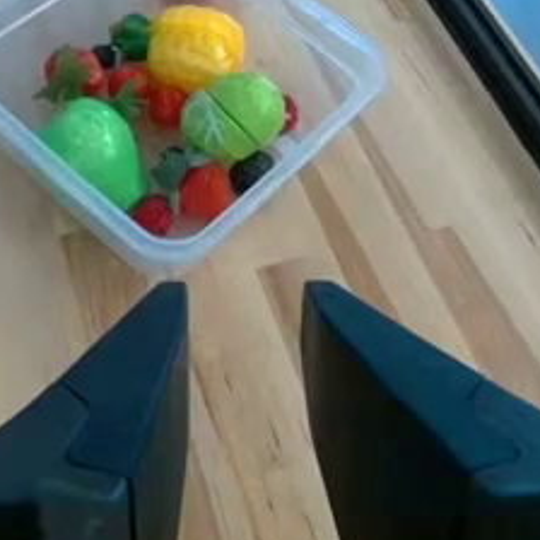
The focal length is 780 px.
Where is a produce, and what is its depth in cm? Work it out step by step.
Position in the image: (196, 34)
Opposite edges: (150, 49), (244, 49)
Apparent span = 244 − 150 = 94 px
True span ≈ 5.0 cm
Depth = focal length × true span ÷ apparent span = 780 × 5.0 ÷ 94 = 41.5 cm
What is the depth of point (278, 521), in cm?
33.7
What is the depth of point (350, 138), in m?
0.459
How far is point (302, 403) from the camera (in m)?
0.367
